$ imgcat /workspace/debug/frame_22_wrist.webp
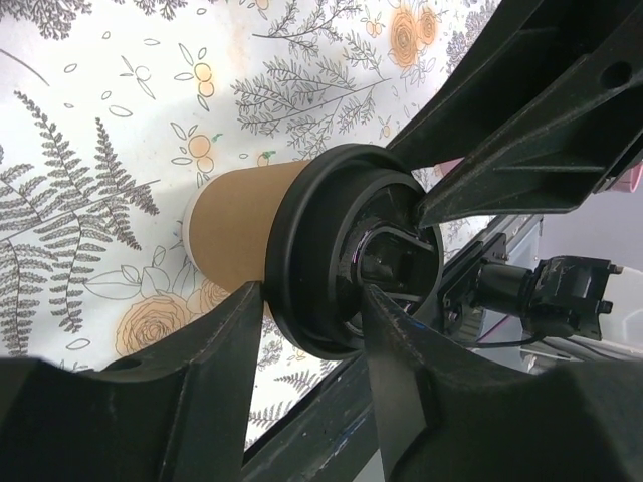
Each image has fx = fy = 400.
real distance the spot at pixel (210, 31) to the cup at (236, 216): 0.104 meters.
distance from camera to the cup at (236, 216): 0.164 meters.
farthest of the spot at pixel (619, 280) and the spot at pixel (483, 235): The spot at pixel (483, 235).
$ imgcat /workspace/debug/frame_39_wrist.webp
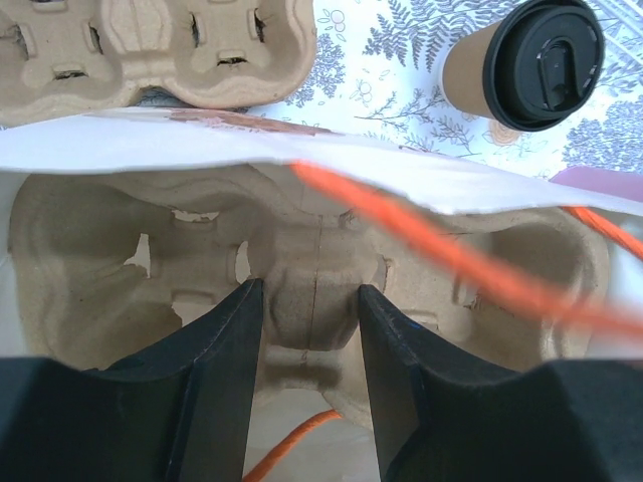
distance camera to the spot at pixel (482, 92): 0.282 meters.
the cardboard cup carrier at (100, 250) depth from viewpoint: 0.158 meters.
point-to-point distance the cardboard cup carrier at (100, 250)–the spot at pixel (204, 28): 0.191 meters.
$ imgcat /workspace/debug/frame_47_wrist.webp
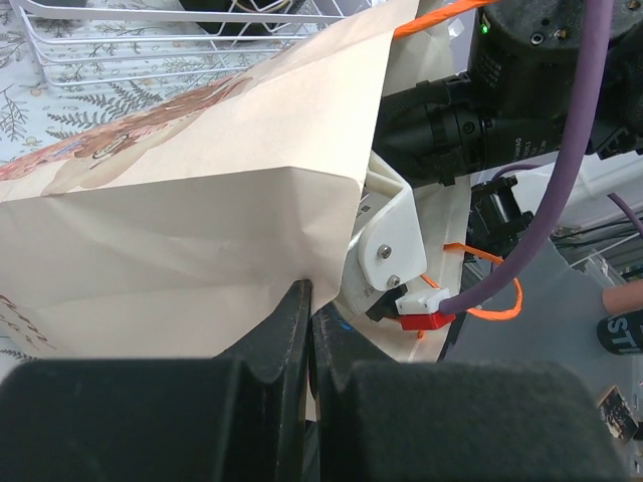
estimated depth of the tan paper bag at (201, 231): 0.136 meters.
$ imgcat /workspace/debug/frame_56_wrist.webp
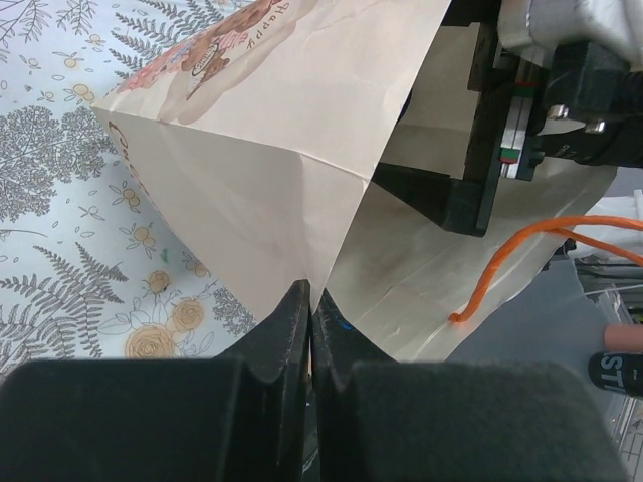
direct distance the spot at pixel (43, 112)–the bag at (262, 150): 0.284 meters.
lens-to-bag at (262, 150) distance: 0.132 meters.
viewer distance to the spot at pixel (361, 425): 0.031 meters.
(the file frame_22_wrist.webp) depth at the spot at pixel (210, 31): 0.198 meters.
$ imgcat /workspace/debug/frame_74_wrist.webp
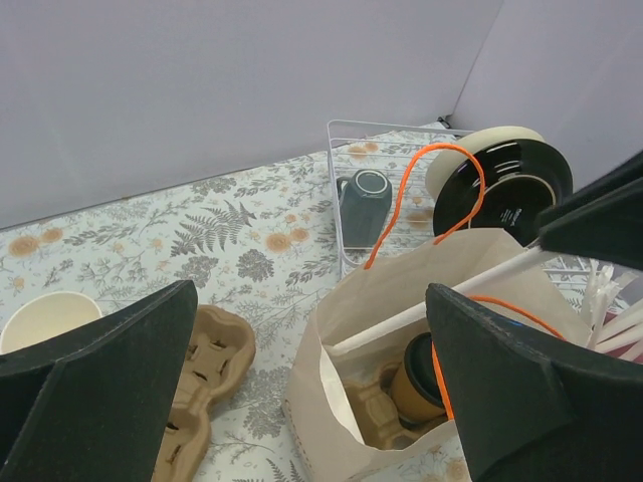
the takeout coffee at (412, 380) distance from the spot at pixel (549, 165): 0.376 meters.
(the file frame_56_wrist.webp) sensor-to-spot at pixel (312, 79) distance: 0.128 meters.
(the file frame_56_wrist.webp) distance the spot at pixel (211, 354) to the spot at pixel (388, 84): 0.309 meters.
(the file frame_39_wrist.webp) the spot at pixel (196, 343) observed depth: 0.086 meters.
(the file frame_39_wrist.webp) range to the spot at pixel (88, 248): 0.153 meters.
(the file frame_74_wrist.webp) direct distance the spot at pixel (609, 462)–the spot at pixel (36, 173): 0.719 meters.
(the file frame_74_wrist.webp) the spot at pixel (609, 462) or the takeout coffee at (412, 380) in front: The spot at pixel (609, 462).
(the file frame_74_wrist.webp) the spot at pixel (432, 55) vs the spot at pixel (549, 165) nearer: The spot at pixel (549, 165).
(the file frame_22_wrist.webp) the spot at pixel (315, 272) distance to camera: 0.131 meters.
